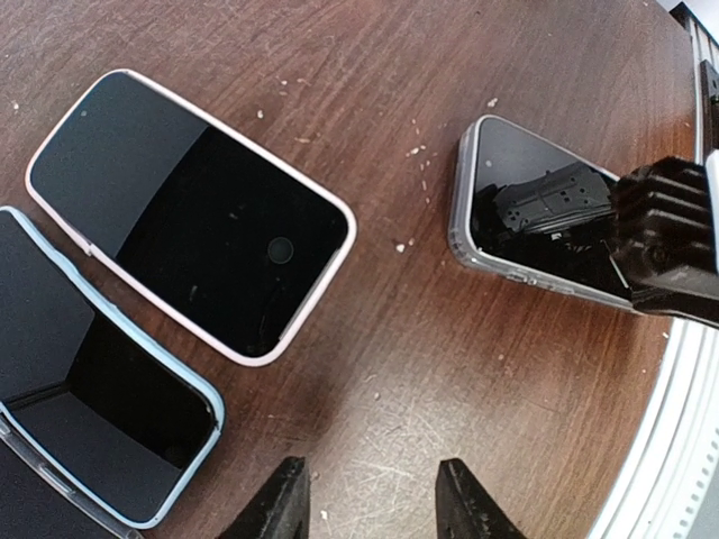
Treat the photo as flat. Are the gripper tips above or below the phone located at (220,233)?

Below

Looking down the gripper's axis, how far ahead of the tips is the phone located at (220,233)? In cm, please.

7.0 centimetres

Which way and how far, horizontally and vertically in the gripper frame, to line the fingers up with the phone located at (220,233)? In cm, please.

Left: 6.0 centimetres, up: 4.6 centimetres

